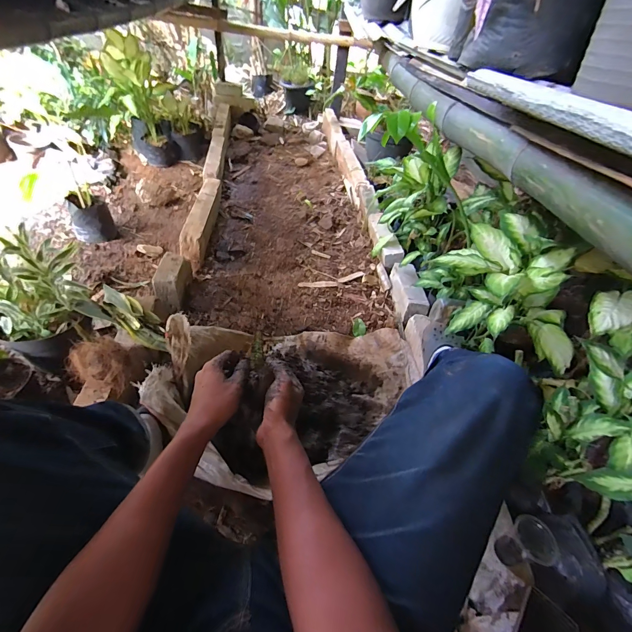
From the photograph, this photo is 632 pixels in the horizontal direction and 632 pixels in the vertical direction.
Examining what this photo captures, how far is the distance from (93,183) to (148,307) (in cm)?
124.8

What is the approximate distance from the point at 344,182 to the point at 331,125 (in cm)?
68.8

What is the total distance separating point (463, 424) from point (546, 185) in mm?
349

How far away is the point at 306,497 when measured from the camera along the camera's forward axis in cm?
39.2

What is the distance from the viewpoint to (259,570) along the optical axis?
395 millimetres

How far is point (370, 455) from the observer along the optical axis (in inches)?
16.72

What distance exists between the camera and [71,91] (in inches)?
73.81

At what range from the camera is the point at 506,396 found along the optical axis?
35.9 centimetres

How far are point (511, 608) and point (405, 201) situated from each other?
1047 mm

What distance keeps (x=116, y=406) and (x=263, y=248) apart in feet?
3.268

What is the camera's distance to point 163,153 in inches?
80.45

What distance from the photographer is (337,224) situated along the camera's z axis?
67.59 inches

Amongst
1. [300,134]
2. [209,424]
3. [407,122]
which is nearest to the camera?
[209,424]

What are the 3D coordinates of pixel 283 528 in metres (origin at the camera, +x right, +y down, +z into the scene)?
(-0.037, 0.247, 0.383)

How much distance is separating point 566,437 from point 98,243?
1680mm

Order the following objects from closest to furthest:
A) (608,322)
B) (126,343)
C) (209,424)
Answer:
1. (209,424)
2. (608,322)
3. (126,343)

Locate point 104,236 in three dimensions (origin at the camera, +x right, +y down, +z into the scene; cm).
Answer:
(-89.2, -33.4, 138.5)

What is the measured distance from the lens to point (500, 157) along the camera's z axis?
1.810 feet

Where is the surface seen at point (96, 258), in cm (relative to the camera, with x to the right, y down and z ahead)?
(-87.5, -22.8, 131.1)

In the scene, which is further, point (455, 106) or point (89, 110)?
point (89, 110)

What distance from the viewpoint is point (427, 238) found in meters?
1.255

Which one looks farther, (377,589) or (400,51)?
(400,51)

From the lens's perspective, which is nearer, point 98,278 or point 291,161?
point 98,278
